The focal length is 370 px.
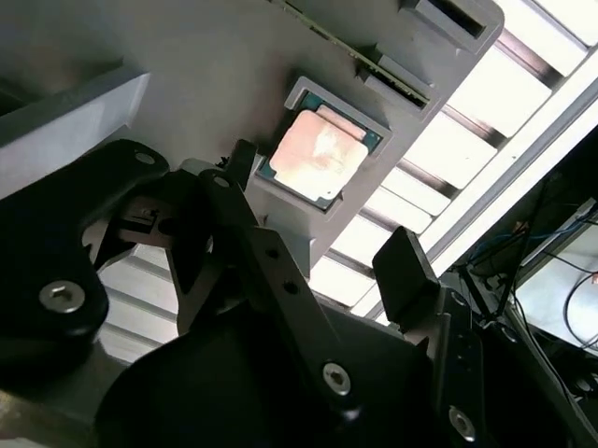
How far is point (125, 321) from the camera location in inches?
11.86

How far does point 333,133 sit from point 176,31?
0.093 metres

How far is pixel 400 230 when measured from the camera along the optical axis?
14.9 centimetres

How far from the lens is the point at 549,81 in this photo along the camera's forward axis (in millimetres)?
197

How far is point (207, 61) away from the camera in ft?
0.617

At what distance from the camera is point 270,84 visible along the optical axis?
0.193 meters

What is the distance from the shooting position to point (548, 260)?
1136 mm

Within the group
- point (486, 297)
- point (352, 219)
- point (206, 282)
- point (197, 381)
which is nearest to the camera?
point (197, 381)

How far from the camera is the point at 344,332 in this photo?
0.082 m

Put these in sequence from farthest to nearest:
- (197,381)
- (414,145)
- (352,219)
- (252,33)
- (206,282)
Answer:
(352,219)
(414,145)
(252,33)
(206,282)
(197,381)

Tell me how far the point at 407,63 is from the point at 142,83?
13.7 cm

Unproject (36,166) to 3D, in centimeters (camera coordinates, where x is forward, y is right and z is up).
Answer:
(12.6, -9.0, 1.9)

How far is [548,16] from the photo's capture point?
0.590 feet

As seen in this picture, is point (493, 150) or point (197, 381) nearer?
point (197, 381)

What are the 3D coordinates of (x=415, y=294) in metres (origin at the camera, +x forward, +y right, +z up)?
(0.123, 0.039, -0.024)

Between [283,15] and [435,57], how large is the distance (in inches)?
3.06

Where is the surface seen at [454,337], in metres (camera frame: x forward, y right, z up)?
(0.091, 0.039, -0.028)

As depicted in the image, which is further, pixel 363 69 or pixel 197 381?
pixel 363 69

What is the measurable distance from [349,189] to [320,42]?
0.084 meters

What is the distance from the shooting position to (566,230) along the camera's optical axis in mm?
923

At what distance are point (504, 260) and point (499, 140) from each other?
1177 millimetres

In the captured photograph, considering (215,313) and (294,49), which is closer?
(215,313)

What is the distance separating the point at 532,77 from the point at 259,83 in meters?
0.145
